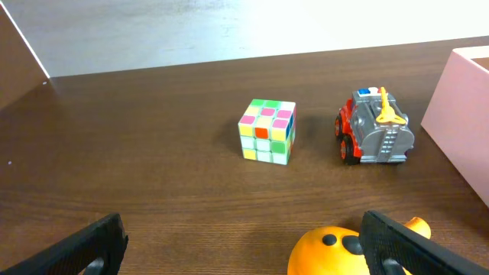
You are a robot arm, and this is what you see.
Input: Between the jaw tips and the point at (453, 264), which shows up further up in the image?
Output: The jaw tips
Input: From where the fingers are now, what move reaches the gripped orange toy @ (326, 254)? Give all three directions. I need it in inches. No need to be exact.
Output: 2 inches to the right, 3 inches down and 2 inches forward
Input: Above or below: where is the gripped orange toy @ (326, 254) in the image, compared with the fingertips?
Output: Below
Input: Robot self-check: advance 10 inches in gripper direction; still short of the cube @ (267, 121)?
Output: No
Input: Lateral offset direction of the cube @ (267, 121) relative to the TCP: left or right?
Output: Right
